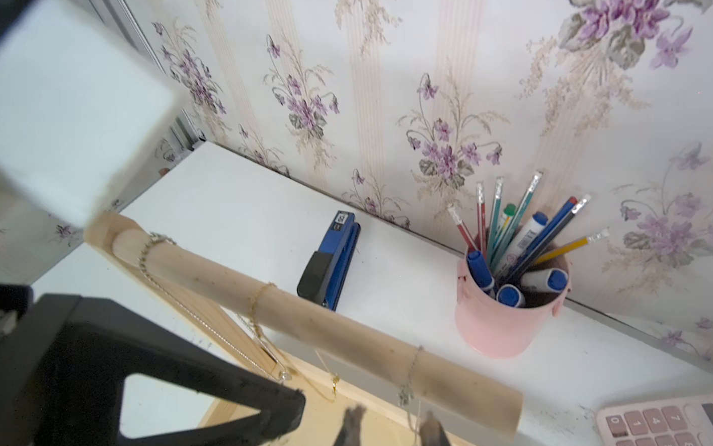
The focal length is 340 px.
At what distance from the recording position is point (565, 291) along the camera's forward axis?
0.280 meters

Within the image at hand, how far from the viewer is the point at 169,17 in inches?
20.44

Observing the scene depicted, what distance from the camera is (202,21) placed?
1.596ft

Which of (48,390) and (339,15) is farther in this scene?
(339,15)

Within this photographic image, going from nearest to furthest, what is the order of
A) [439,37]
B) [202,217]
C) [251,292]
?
[251,292]
[439,37]
[202,217]

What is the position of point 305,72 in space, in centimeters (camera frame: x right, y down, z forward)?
(-6.1, -17.3, 43.9)

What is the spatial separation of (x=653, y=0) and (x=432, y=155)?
8.82 inches

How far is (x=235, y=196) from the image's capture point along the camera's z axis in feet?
1.893

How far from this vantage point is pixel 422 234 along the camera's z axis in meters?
0.498

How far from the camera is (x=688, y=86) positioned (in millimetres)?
231

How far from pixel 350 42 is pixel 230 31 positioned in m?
0.189

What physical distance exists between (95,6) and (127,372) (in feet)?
2.053

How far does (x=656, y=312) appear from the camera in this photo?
354mm

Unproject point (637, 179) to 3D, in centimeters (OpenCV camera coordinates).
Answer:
(25.3, -3.6, 28.7)

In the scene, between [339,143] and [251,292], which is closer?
[251,292]

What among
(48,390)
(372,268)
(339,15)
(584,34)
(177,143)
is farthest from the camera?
(177,143)

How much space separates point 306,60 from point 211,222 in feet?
0.899

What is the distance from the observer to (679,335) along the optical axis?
35.3cm

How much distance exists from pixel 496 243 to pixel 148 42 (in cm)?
60.7

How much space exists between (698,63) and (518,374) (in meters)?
0.294

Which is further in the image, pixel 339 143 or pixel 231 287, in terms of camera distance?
pixel 339 143

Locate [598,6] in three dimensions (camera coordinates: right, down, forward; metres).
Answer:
(0.172, -0.143, 0.236)

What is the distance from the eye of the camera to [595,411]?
0.317m
